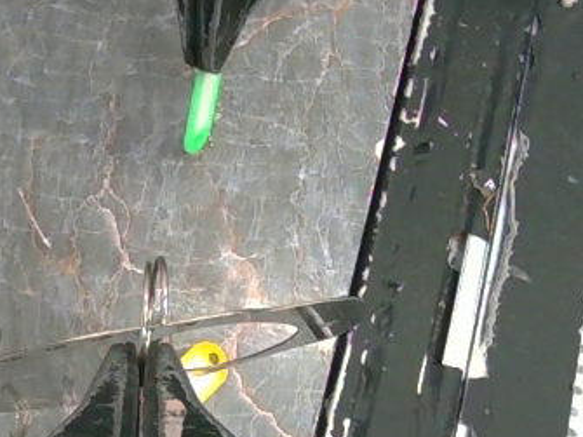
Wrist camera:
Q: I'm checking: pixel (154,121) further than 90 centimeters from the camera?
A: Nope
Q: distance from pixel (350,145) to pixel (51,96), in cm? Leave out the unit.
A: 15.7
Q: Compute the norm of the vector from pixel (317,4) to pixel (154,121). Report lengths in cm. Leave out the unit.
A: 11.6
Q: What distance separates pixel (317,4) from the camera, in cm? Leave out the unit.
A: 43.0
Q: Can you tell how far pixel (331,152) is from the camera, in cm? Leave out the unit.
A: 40.4
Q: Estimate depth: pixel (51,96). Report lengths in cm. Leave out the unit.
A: 37.3
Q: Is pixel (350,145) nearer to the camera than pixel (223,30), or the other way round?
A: pixel (223,30)
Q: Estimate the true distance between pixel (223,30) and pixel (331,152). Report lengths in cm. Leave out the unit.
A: 11.8
